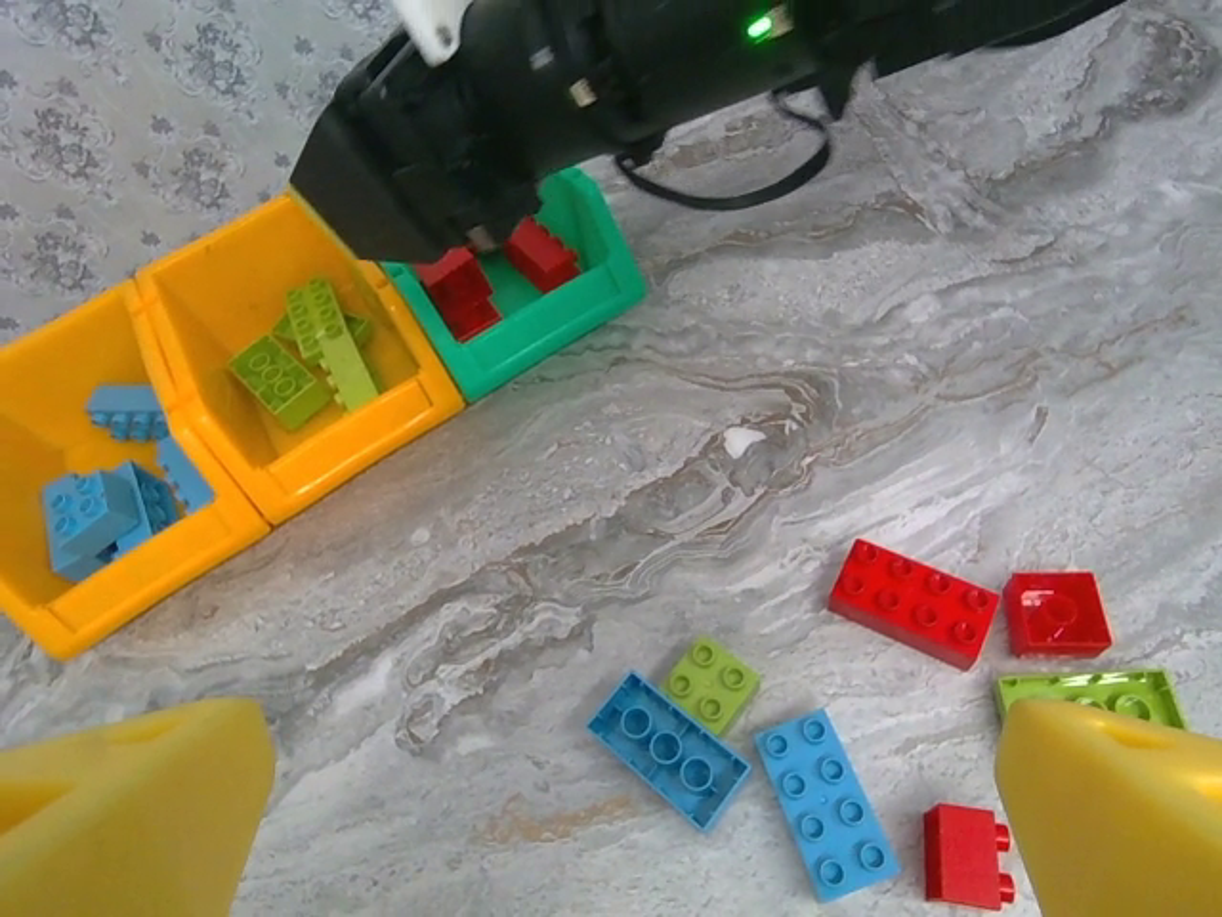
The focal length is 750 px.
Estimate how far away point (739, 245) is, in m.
0.47
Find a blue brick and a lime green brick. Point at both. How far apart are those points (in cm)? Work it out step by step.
Blue brick: pixel (673, 753), depth ≈ 30.9 cm
Lime green brick: pixel (711, 682), depth ≈ 31.9 cm
Gap in the image plane ≈ 3.1 cm
Depth gap = 31.9 - 30.9 = 1.0 cm
Straight-line distance = sqrt(gap in the image plane^2 + depth gap^2) = sqrt(3.1^2 + 1.0^2) = 3.3 cm
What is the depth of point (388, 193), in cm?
24.9
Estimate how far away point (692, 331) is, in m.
0.45
